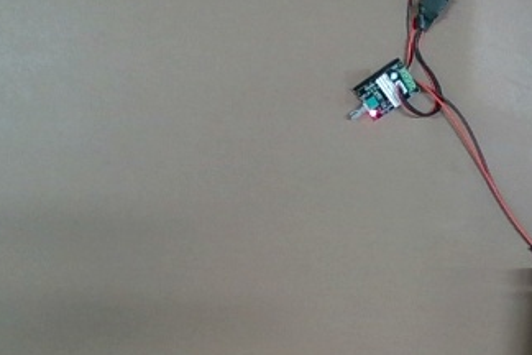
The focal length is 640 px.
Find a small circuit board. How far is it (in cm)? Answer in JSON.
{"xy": [383, 92], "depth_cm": 56.6}
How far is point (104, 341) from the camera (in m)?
0.59
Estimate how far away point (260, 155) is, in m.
0.58
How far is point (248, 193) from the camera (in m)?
0.58
